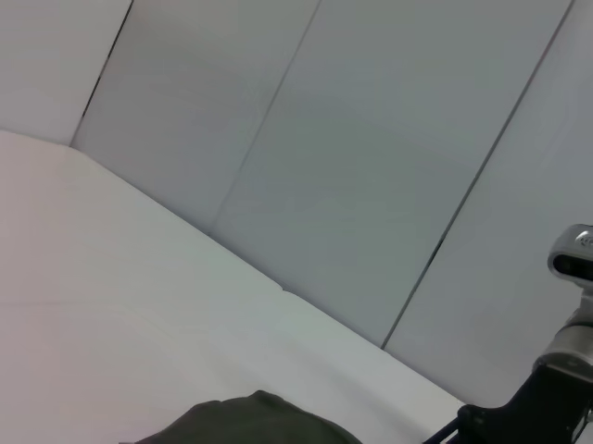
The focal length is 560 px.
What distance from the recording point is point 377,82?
92.3 centimetres

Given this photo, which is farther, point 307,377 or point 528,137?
point 528,137

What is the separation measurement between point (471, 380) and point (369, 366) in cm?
17.7

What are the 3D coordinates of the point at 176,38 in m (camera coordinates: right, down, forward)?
(-0.216, -0.358, 1.082)

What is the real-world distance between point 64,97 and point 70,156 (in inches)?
4.62

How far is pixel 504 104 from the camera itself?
0.843 metres

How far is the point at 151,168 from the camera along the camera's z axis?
1096 millimetres

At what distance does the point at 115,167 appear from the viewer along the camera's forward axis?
3.705ft

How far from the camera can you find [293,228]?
972 millimetres

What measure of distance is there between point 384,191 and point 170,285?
0.388 meters

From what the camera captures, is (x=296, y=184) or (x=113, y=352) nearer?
(x=113, y=352)

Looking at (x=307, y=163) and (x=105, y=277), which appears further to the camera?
(x=307, y=163)

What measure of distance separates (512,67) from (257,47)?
0.433 m

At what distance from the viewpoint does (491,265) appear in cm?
84.1

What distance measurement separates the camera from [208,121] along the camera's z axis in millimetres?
1049

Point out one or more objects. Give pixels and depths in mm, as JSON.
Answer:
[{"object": "shirt", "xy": [251, 421], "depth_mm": 480}]

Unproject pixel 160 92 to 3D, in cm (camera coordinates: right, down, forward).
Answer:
(-24.9, -25.6, 109.2)

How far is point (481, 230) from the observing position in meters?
0.848
